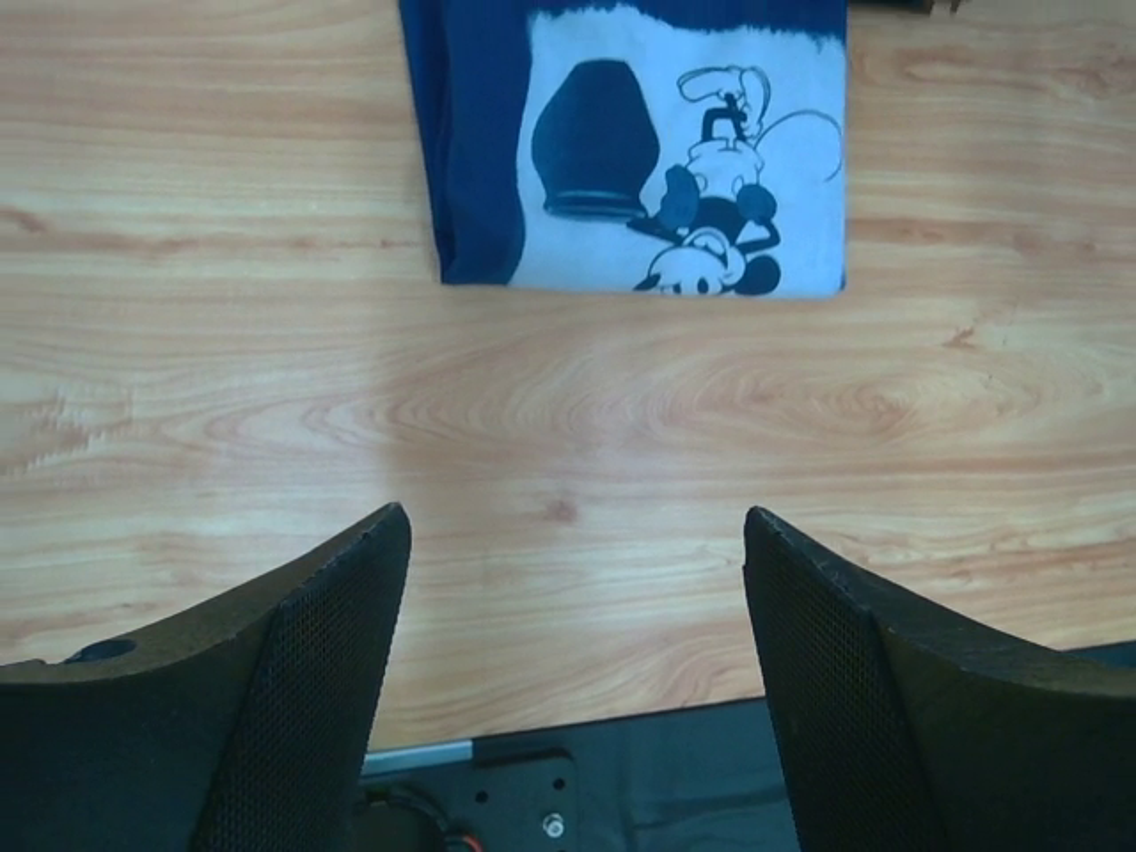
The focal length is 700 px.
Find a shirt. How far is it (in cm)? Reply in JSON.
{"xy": [638, 142], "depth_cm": 31.7}
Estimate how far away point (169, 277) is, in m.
0.308
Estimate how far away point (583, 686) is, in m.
0.370
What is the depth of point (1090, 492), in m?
0.444
